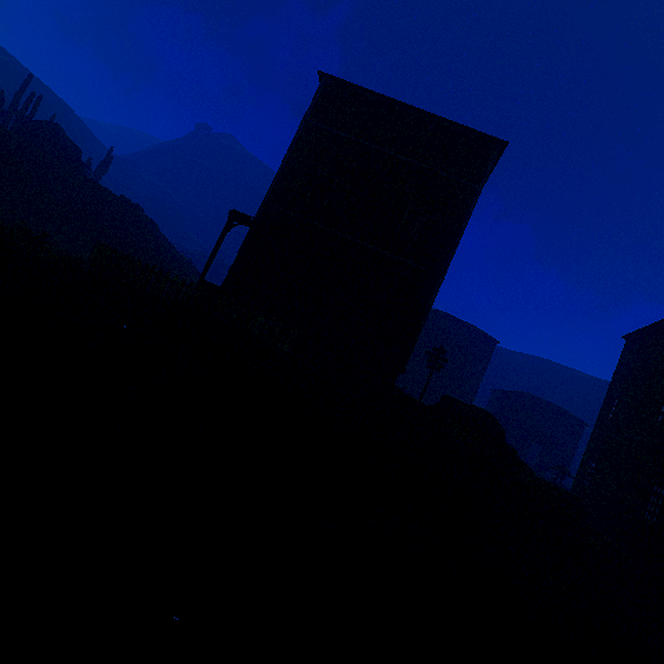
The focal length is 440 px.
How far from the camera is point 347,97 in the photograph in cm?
1843

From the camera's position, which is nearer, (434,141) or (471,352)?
(434,141)

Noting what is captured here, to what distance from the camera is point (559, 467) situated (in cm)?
3329

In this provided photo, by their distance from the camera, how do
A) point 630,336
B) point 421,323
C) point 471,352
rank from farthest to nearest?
point 471,352 → point 630,336 → point 421,323

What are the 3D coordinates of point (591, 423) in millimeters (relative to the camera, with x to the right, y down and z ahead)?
(44833, 15644, 74869)

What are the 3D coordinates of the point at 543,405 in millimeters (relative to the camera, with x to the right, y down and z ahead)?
(22116, 7599, 45518)

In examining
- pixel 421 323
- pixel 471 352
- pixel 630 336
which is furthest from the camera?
pixel 471 352

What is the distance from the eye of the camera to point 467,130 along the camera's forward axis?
1770 centimetres

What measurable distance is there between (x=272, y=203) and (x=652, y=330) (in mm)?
20722

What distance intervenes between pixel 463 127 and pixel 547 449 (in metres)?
36.5

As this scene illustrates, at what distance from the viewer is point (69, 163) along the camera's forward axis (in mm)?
35843

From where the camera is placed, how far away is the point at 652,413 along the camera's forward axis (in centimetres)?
1917

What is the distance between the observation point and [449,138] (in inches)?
701

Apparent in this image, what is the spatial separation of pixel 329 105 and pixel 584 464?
77.3ft

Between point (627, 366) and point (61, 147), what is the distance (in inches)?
1683

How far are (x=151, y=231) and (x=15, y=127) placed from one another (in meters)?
12.3

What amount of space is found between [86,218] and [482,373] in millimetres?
36760

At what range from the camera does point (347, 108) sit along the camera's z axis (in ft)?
60.3

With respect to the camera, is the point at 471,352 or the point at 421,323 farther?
the point at 471,352

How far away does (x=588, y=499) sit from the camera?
886 inches

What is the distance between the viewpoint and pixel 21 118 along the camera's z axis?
37145 mm

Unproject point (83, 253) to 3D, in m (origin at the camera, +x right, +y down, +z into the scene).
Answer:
(-14.65, -4.70, 26.67)
